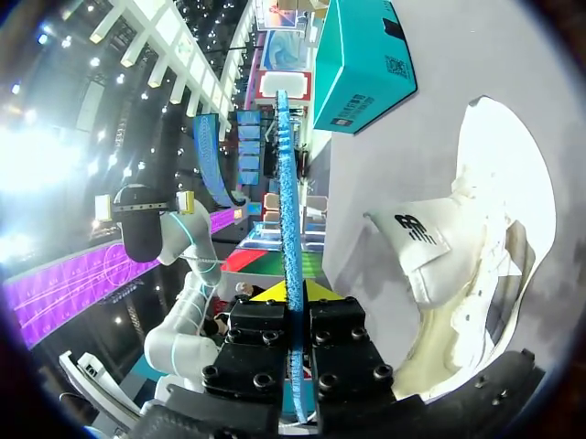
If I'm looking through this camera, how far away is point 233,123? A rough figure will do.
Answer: around 710 centimetres
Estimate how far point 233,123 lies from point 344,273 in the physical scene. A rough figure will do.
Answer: around 796 centimetres
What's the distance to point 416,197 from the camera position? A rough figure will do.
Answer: around 28 centimetres
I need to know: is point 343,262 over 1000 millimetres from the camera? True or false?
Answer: false
